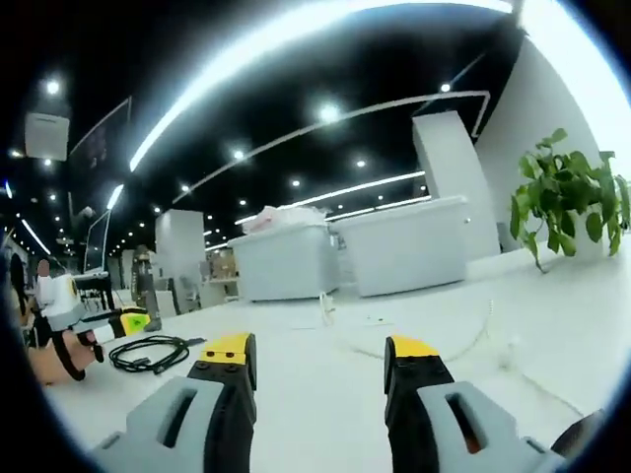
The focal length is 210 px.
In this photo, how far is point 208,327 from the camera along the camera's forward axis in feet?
1.513

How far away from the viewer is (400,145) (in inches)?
143.90

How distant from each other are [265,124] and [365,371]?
3252 millimetres

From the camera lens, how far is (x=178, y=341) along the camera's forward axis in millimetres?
306

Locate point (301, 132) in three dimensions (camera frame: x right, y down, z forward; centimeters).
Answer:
(-36.9, -154.6, 280.2)

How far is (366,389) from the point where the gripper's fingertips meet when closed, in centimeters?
11.3

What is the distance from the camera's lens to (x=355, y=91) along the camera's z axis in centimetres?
225.2

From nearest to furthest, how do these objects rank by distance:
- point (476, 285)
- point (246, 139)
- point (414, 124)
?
point (476, 285) → point (414, 124) → point (246, 139)

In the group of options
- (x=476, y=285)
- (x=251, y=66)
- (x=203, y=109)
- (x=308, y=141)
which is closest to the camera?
(x=476, y=285)

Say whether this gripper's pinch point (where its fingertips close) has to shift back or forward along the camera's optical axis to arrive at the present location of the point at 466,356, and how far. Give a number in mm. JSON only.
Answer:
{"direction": "forward", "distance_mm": 40}

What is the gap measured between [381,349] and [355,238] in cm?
38.0

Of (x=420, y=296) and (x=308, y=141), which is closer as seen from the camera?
(x=420, y=296)

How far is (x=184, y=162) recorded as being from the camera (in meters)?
2.980

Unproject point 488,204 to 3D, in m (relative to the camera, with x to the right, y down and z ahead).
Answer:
(2.136, -0.425, 2.107)

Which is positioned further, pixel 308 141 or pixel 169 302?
pixel 308 141

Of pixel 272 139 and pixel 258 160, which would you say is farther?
pixel 258 160

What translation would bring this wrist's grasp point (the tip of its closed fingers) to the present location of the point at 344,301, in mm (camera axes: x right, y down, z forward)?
(46, 144, 495)

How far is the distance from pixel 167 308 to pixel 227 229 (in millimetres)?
4080

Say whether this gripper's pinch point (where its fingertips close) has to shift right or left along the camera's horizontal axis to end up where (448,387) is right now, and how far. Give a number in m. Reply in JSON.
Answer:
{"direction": "right", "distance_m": 0.032}

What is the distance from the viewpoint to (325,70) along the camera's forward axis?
1.875 m

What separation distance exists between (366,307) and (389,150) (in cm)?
402.3

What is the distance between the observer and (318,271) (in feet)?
2.357

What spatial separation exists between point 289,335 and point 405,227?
406mm

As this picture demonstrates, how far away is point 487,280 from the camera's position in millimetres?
426

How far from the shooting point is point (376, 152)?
3868mm

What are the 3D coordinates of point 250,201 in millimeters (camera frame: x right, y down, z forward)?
(-1986, -931, 5204)

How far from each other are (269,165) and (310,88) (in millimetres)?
2028
